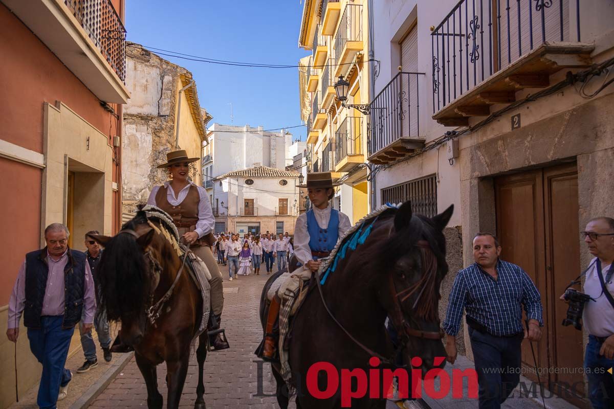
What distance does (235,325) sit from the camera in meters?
9.21

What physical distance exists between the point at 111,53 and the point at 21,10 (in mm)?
3216

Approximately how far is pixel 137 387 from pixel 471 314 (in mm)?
4073

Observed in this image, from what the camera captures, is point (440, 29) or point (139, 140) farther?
point (139, 140)

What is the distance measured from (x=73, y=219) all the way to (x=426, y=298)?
8.21 m

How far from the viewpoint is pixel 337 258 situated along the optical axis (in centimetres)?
311

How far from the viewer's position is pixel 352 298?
284 cm

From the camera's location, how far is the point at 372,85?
469 inches

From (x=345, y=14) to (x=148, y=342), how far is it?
13.4 m

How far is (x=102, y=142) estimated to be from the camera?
28.8 feet

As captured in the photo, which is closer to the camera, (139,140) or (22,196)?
(22,196)

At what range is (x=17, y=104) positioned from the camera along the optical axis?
537 cm

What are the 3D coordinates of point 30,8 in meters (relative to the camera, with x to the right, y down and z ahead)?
(-3.23, -2.29, 5.34)

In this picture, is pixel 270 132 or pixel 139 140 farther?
pixel 270 132

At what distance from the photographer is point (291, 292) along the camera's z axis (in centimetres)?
345

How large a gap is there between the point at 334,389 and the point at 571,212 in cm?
326

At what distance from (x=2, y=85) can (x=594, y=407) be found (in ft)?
20.8

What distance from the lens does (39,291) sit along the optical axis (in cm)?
429

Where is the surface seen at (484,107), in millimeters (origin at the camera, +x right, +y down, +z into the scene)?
(2234, -1218, 5742)

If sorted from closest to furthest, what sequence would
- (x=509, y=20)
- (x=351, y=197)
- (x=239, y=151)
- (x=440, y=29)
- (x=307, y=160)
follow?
(x=509, y=20) < (x=440, y=29) < (x=351, y=197) < (x=307, y=160) < (x=239, y=151)

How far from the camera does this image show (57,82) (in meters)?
6.69

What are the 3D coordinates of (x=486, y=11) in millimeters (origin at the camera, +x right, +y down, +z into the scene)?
(2367, -2542, 6016)

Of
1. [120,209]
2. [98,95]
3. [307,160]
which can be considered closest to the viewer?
[98,95]
